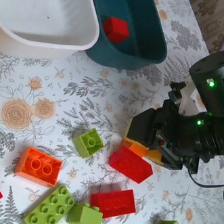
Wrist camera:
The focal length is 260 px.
> How far is the fingertip position from the red brick seen at (116, 29)?
Options: 0.775 m | 0.216 m | 1.471 m | 0.409 m
0.409 m
